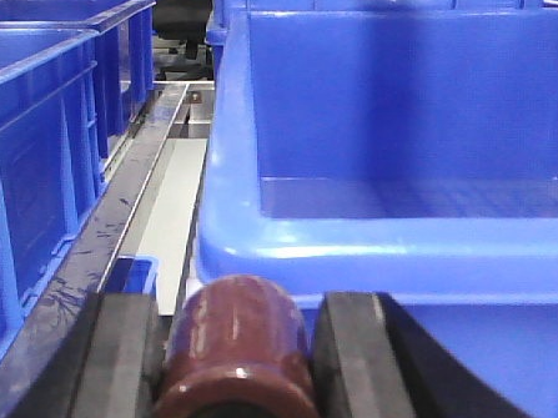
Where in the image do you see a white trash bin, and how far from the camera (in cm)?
This photo doesn't show any white trash bin.
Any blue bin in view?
Yep.
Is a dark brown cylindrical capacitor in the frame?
Yep.
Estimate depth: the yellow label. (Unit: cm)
I can't see the yellow label here.
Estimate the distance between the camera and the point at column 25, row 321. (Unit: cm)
Its depth is about 38.2cm.
